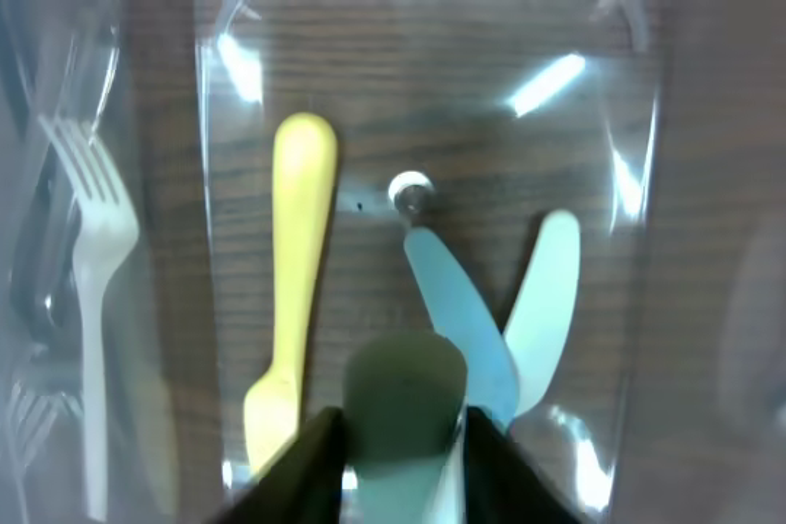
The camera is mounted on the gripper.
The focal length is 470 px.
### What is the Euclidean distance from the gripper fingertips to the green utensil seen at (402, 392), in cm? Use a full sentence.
From the end effector fingertips to the green utensil seen at (402, 392) it is 1.6 cm.

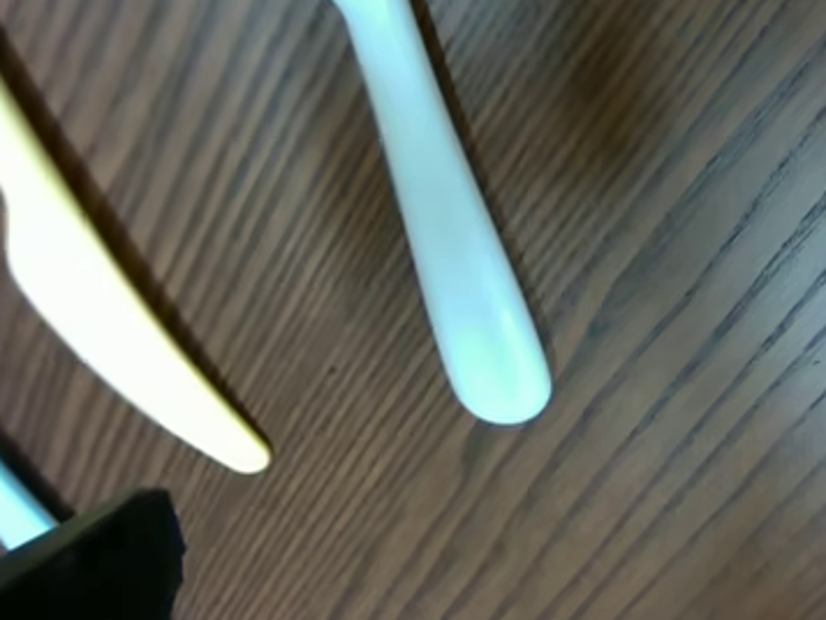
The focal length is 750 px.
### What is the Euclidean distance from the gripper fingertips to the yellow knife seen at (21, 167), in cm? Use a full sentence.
From the end effector fingertips to the yellow knife seen at (21, 167) it is 12.2 cm.

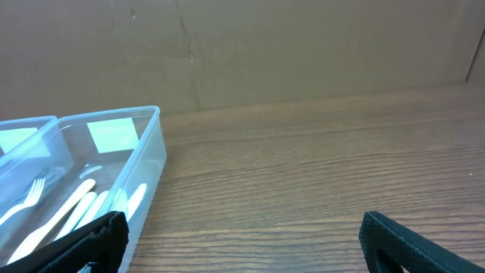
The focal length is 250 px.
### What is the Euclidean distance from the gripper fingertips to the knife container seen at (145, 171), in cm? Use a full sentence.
From the end effector fingertips to the knife container seen at (145, 171) it is 27.9 cm.

